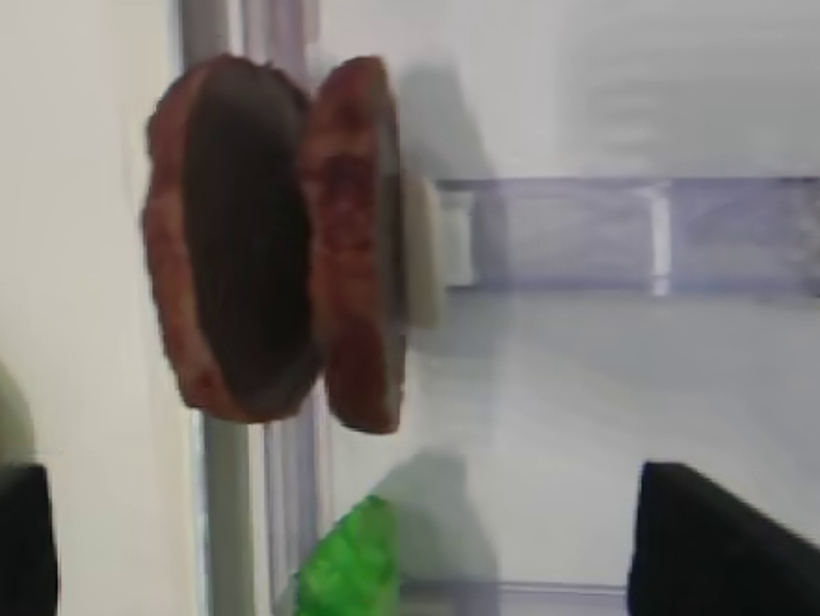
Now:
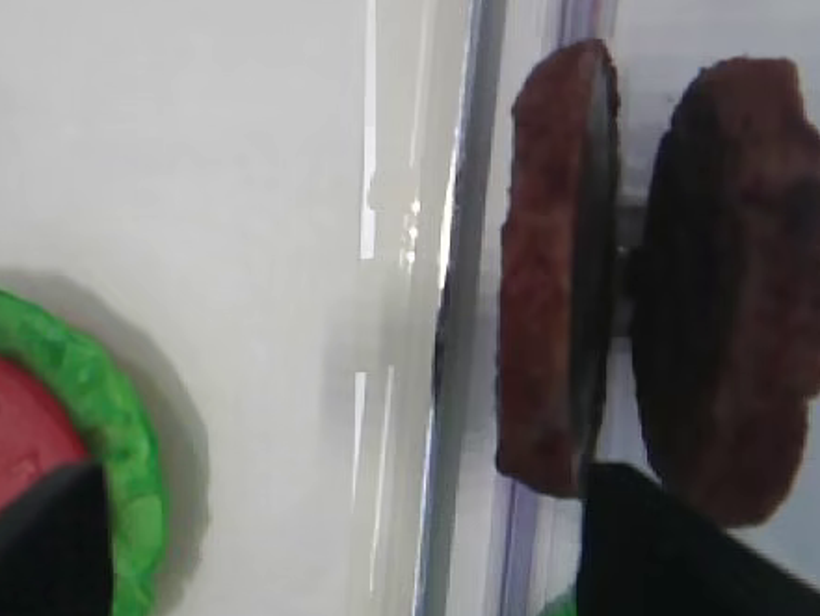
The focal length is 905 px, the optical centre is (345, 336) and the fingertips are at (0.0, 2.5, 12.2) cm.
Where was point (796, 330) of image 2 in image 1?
[344, 269]
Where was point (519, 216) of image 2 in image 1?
[150, 202]
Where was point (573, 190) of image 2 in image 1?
[179, 178]
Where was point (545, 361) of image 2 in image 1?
[179, 313]
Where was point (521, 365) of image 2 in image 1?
[169, 319]
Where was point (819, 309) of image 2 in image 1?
[359, 251]
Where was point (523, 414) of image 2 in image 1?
[179, 356]
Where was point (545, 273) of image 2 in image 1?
[166, 243]
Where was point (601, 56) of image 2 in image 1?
[237, 67]
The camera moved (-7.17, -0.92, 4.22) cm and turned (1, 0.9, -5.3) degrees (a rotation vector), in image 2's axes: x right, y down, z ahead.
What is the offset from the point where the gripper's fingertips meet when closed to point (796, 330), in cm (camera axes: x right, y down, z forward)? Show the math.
Same point in image 1: (344, 269)
Lens distortion: small
Without the rotation = (344, 269) rotated by (-1, -0.9, 5.3) degrees = (335, 284)
Disparity in x = 335 - 796 = -461 px
Pixels from centre = 335 - 345 = -10 px
Depth = (focal length · move right - pixels from centre · move ahead) / disparity = (905 · (-7.17) - (-10) · 4.22) / (-461) = (-6488.85 - (-42.2)) / (-461) = -6446.65 / (-461) = 14.0 cm
Right of the camera = (x - centre x) · depth / focal length = (796 - 345) · 14.0 / 905 = 7.0 cm
Down from the camera = (y - centre y) · depth / focal length = (330 - 336) · 14.0 / 905 = -0.1 cm
Offset = (right, down, depth) - fingertips = (7.0, -0.1, 14.0) - (0.0, 2.5, 12.2) = (7.0, -2.6, 1.8) cm
If I closed now, would that point be between the fingertips? no
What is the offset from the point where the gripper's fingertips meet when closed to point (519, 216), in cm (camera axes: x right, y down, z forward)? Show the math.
Same point in image 1: (150, 202)
Lens distortion: small
Without the rotation = (150, 202) rotated by (-1, -0.9, 5.3) degrees = (148, 200)
Disparity in x = 148 - 519 = -371 px
Pixels from centre = 148 - 345 = -197 px
Depth = (focal length · move right - pixels from centre · move ahead) / disparity = (905 · (-7.17) - (-197) · 4.22) / (-371) = (-6488.85 - (-831.34)) / (-371) = -5657.51 / (-371) = 15.2 cm
Right of the camera = (x - centre x) · depth / focal length = (519 - 345) · 15.2 / 905 = 2.9 cm
Down from the camera = (y - centre y) · depth / focal length = (216 - 336) · 15.2 / 905 = -2.0 cm
Offset = (right, down, depth) - fingertips = (2.9, -2.0, 15.2) - (0.0, 2.5, 12.2) = (2.9, -4.5, 3.0) cm
If I closed now, would that point be between the fingertips? no
